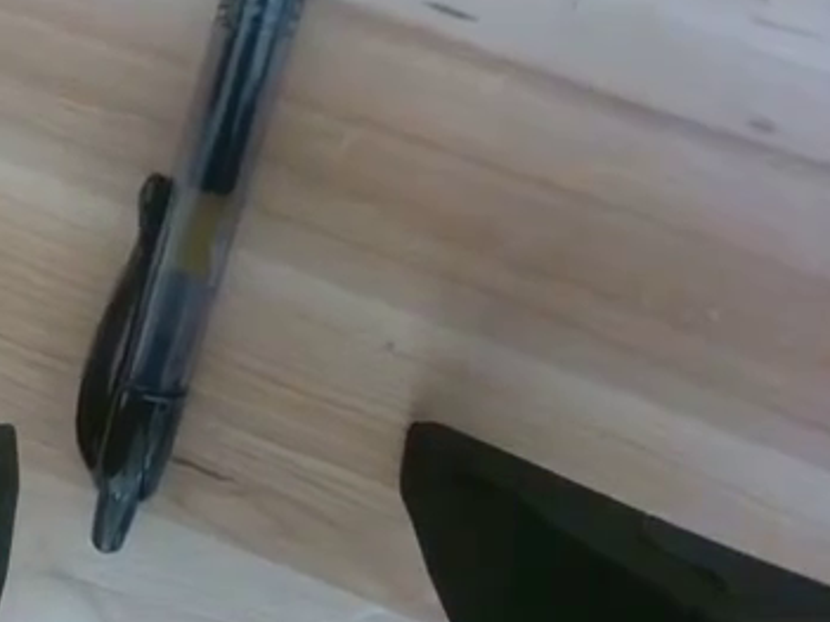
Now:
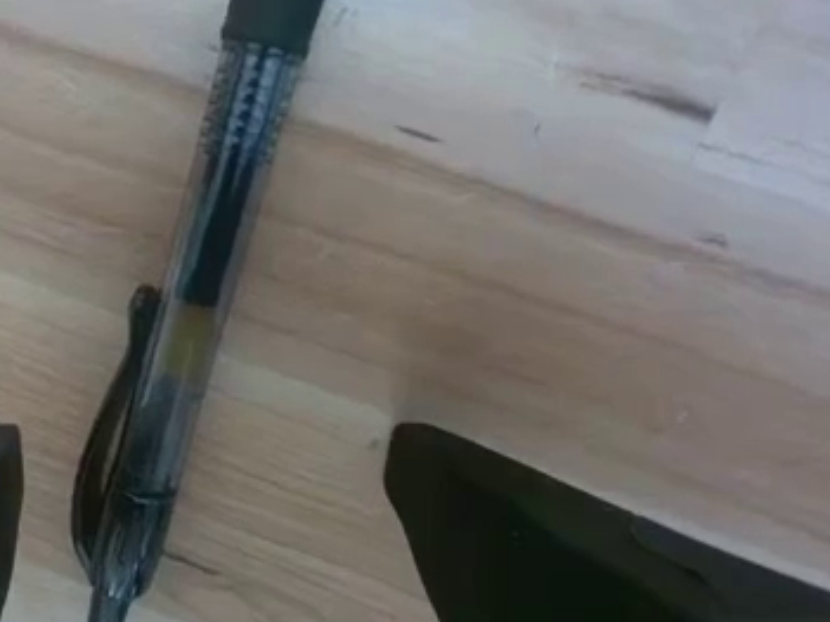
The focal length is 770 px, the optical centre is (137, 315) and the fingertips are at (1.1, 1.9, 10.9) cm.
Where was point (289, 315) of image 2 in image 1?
[306, 207]
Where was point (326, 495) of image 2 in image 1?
[339, 398]
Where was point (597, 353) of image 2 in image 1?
[634, 248]
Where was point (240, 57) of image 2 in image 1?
out of view
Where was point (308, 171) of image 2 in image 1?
[331, 50]
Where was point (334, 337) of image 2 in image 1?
[352, 229]
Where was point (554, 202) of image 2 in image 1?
[592, 84]
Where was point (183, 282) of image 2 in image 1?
[196, 173]
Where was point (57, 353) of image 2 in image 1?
[61, 247]
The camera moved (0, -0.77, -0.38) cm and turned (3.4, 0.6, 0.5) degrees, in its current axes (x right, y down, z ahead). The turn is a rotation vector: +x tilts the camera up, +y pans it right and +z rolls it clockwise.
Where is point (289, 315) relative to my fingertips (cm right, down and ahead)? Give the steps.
Same point in image 1: (306, 207)
Lens distortion: small
With the camera's turn undone = (306, 207) rotated by (-3.4, -0.6, -0.5) degrees = (296, 252)
Parallax in y = 252 - 315 = -63 px
Pixels from centre = 252 - 315 = -63 px
Depth = (focal length * move down - pixels from centre * move ahead) / parallax = (770 * (-0.77) - (-63) * (-0.38)) / (-63) = (-592.9 - 23.94) / (-63) = -616.84 / (-63) = 9.8 cm
Right of the camera = (x - centre x) * depth / focal length = (289 - 137) * 9.8 / 770 = 1.9 cm
Down from the camera = (y - centre y) * depth / focal length = (315 - 315) * 9.8 / 770 = 0.0 cm
From the fingertips = (right, down, depth) - fingertips = (1.9, 0.0, 9.8) - (1.1, 1.9, 10.9) = (0.8, -1.9, -1.1) cm
Between the fingers? no
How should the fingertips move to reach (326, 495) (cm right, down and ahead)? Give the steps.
Same point in image 1: (339, 398)
Lens distortion: small
With the camera's turn undone = (339, 398) rotated by (-3.4, -0.6, -0.5) degrees = (333, 443)
Parallax in y = 443 - 495 = -52 px
Pixels from centre = 443 - 315 = 128 px
Depth = (focal length * move down - pixels from centre * move ahead) / parallax = (770 * (-0.77) - 128 * (-0.38)) / (-52) = (-592.9 - (-48.64)) / (-52) = -544.26 / (-52) = 10.5 cm
Right of the camera = (x - centre x) * depth / focal length = (326 - 137) * 10.5 / 770 = 2.6 cm
Down from the camera = (y - centre y) * depth / focal length = (495 - 315) * 10.5 / 770 = 2.5 cm
From the fingertips = (right, down, depth) - fingertips = (2.6, 2.5, 10.5) - (1.1, 1.9, 10.9) = (1.5, 0.6, -0.4) cm
Between the fingers? yes
